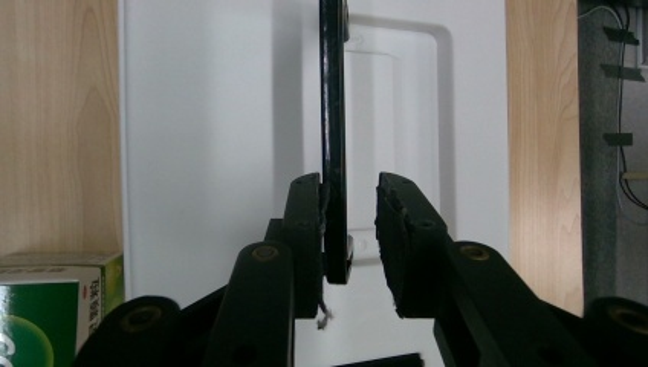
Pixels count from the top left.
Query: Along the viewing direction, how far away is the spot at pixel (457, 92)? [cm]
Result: 16.1 cm
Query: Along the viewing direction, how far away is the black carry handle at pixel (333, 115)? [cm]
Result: 9.9 cm
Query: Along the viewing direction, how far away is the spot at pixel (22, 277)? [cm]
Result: 17.7 cm
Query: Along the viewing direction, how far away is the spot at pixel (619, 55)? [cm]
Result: 124.2 cm
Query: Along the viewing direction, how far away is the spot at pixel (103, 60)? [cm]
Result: 24.8 cm
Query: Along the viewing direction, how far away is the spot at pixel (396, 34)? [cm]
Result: 15.8 cm
